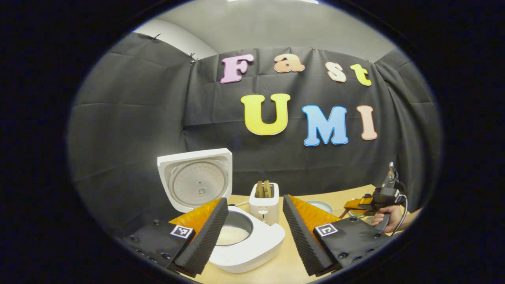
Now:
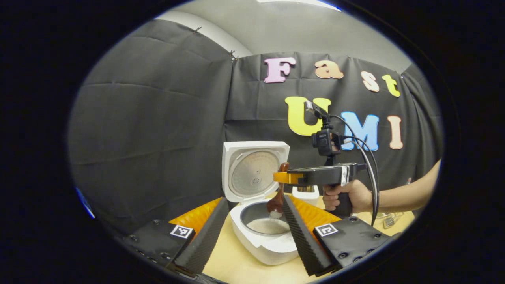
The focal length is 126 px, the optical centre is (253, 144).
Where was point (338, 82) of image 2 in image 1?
[299, 75]
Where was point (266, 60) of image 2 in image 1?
[223, 60]
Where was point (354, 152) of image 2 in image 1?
[320, 147]
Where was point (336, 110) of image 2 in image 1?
[297, 105]
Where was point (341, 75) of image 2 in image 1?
[302, 67]
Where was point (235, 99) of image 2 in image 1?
[192, 103]
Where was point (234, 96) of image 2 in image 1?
[191, 101]
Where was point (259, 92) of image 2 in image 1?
[214, 94]
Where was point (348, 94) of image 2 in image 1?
[310, 87]
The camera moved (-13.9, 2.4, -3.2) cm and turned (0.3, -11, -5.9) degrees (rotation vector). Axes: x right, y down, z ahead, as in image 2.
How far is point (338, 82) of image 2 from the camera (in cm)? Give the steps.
Same point in image 1: (299, 75)
Lens distortion: too large to triangulate
Estimated depth: about 74.7 cm
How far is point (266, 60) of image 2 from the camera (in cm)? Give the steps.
Same point in image 1: (223, 60)
Lens distortion: too large to triangulate
Estimated depth: about 100.7 cm
